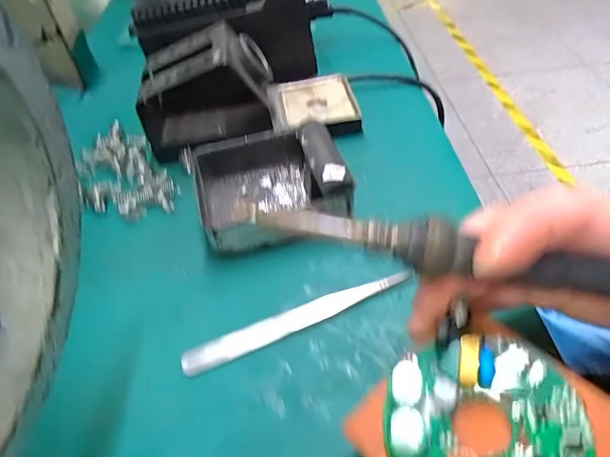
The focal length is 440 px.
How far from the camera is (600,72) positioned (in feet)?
5.552

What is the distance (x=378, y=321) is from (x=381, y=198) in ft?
0.759

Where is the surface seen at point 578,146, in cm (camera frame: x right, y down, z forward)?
(89.2, -26.7, 142.8)

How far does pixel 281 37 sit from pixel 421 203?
0.679 ft

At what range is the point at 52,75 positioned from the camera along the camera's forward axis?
390 mm

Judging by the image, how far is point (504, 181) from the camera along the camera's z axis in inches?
52.25

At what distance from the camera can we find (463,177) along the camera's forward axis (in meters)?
0.432

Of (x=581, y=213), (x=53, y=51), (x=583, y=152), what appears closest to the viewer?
(x=581, y=213)

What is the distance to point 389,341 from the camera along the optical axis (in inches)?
8.60

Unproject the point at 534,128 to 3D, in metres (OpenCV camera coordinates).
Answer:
(0.802, -0.348, 1.526)

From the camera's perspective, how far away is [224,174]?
0.312 m

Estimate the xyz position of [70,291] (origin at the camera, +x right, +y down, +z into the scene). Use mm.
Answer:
(-93, 25, 174)

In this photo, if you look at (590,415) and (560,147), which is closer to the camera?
(590,415)

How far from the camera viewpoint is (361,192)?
435mm

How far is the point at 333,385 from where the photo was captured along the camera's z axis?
20.7 centimetres

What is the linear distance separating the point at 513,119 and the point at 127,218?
5.167 ft

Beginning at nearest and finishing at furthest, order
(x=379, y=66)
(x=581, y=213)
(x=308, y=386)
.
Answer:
(x=581, y=213)
(x=308, y=386)
(x=379, y=66)

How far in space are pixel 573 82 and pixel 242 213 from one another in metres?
1.823

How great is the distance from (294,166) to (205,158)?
0.204ft

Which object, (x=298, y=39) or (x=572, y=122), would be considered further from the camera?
(x=572, y=122)

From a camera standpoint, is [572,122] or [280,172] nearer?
[280,172]

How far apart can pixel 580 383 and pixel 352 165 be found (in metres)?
0.296

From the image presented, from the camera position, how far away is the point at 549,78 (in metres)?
1.693
